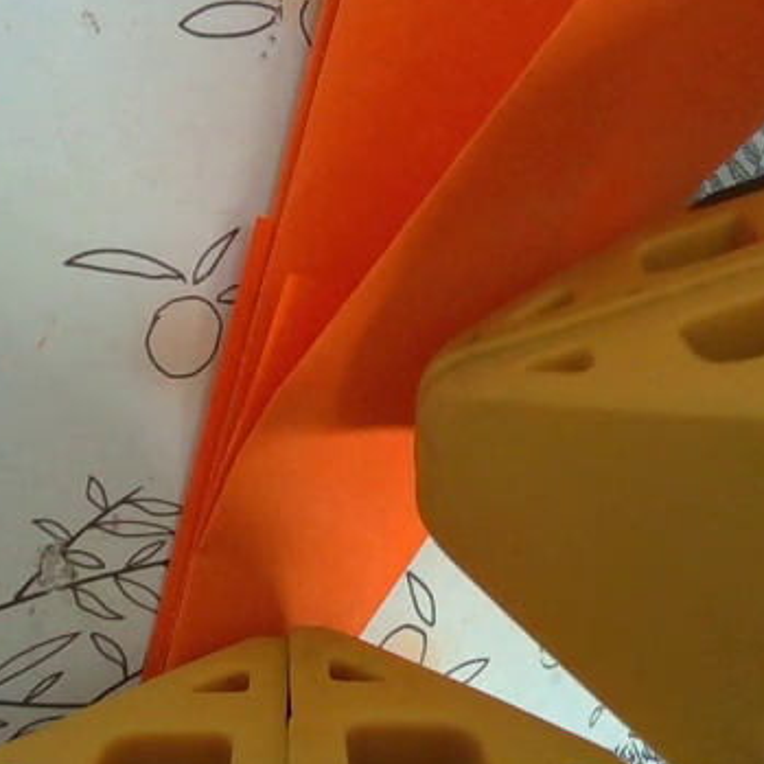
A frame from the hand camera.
Relative to my gripper, is the orange sheet located at (579, 25) on the left or the right? Return JSON.
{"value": "right"}
Figure out if the end effector must move up or down in its own image frame to point at the orange sheet located at (579, 25). Return JSON.
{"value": "up"}
